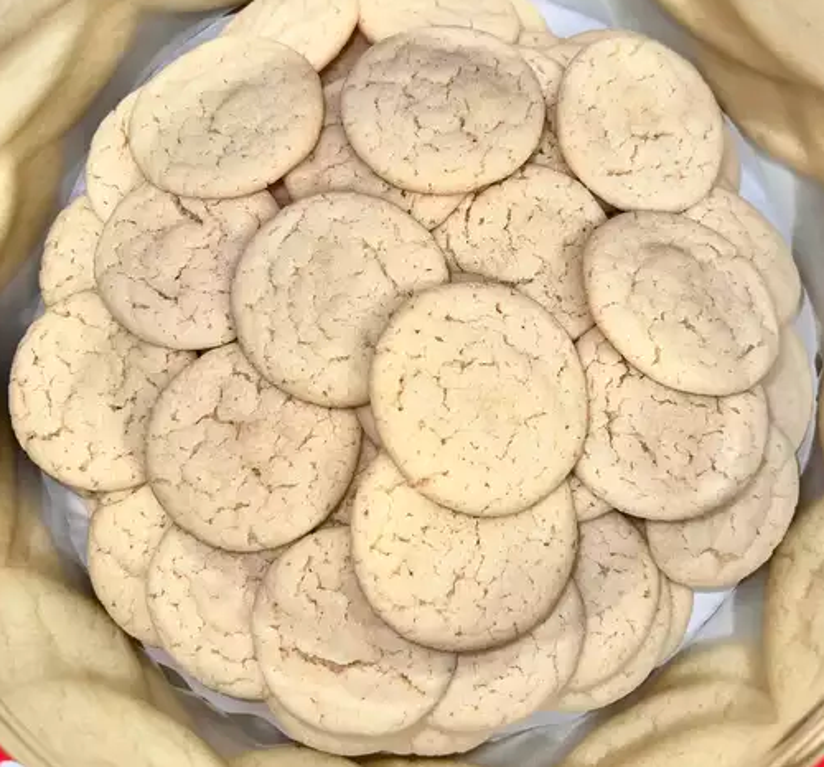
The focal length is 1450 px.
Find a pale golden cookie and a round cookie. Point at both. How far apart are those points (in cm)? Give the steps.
Pale golden cookie: at (458, 563), depth ≈ 46.2 cm
Round cookie: at (478, 398), depth ≈ 46.1 cm
Difference in the image plane ≈ 5.3 cm
Depth difference = 46.2 - 46.1 = 0.1 cm
Total distance = √(difference in the image plane² + depth difference²) = √(5.3² + 0.1²) = 5.3 cm
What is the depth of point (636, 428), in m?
0.477
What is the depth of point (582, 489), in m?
0.481
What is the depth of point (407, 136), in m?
0.486
